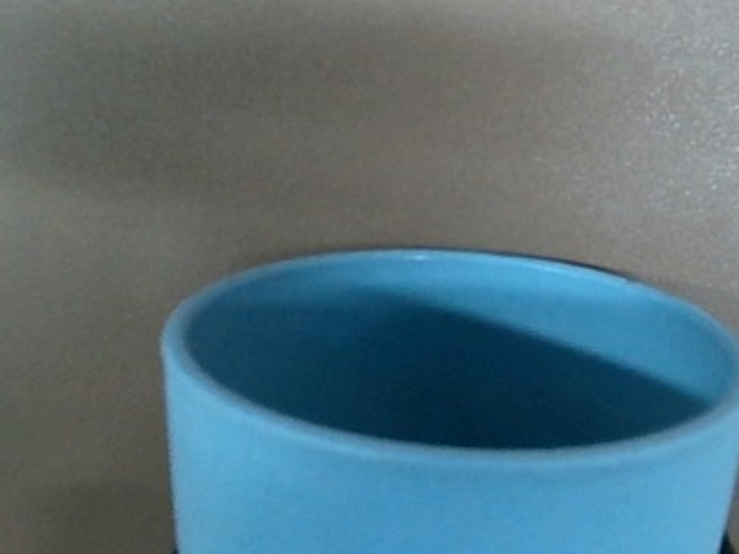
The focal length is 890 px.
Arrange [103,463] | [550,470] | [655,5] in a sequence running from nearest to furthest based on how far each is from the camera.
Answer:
[550,470] → [655,5] → [103,463]

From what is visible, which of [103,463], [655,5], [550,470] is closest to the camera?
[550,470]

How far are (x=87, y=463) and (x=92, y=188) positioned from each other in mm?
51

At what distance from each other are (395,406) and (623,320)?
4.4cm

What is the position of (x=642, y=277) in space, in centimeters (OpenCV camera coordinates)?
(4.7, 0.0, 14.9)

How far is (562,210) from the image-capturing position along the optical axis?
14.8cm

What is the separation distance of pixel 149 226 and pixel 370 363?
4.4 centimetres

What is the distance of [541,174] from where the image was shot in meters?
0.147

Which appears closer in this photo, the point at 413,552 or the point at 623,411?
the point at 413,552

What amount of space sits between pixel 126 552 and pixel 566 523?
0.104m

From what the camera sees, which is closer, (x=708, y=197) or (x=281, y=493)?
(x=281, y=493)

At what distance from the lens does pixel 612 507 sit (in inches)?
3.90

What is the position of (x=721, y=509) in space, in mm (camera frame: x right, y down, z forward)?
(47, 31, 114)

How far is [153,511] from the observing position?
17.3cm

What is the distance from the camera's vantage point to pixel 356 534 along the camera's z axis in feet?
0.329

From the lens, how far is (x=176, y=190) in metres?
0.156

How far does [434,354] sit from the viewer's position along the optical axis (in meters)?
0.159

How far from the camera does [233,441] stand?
0.106 m

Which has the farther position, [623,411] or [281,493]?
[623,411]

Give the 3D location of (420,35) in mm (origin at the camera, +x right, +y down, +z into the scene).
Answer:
(9, -40, 145)

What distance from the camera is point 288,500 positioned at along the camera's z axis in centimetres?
10.3

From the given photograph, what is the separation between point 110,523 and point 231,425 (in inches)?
3.17

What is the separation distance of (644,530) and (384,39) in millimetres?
87
